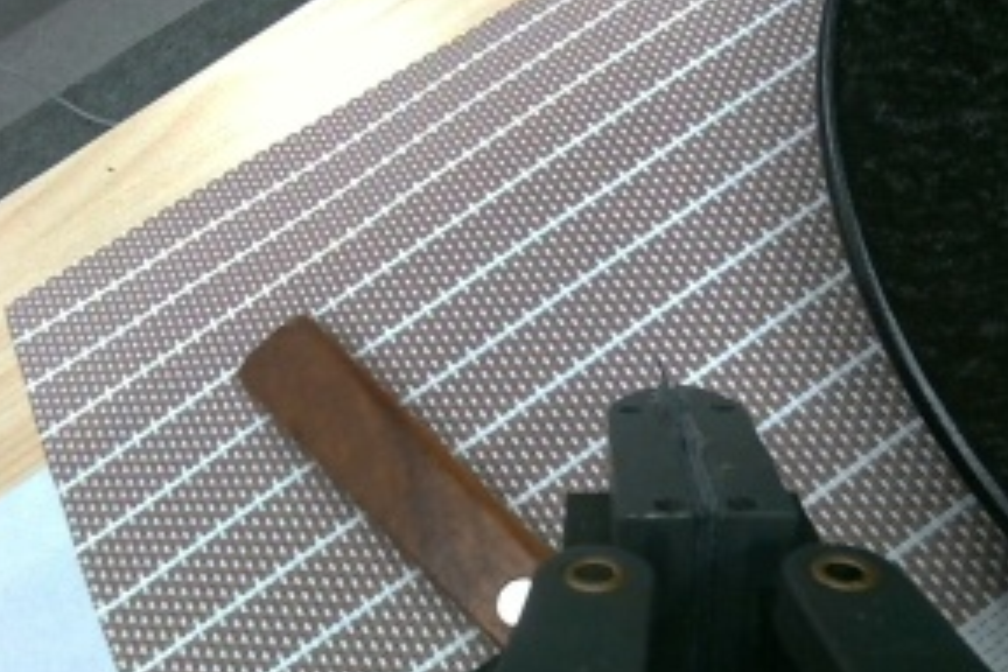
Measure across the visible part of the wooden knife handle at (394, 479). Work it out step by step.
True span ~ 1.6 cm
Opposite edges: (366, 508), (437, 436)
Apparent span = sqrt((437 - 366)**2 + (508 - 436)**2) = 101 px
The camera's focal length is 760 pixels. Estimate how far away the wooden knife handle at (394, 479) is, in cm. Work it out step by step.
Depth = focal length * true span / apparent span = 760 * 1.6 / 101 = 12.0 cm
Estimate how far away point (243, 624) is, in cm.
12.1
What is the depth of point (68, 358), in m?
0.149
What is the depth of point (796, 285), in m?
0.127
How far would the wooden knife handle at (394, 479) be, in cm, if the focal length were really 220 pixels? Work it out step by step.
Depth = focal length * true span / apparent span = 220 * 1.6 / 101 = 3.5 cm
